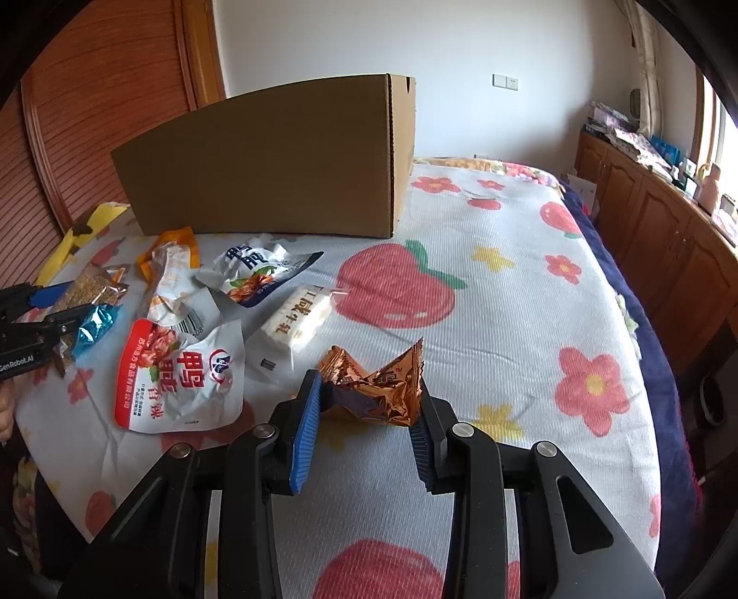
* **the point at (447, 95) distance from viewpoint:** 138.5 cm
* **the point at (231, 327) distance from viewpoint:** 14.1 cm
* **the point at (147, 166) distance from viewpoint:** 19.4 cm
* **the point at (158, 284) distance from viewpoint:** 16.2 cm
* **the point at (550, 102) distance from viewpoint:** 117.2 cm
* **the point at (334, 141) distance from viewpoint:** 16.4 cm
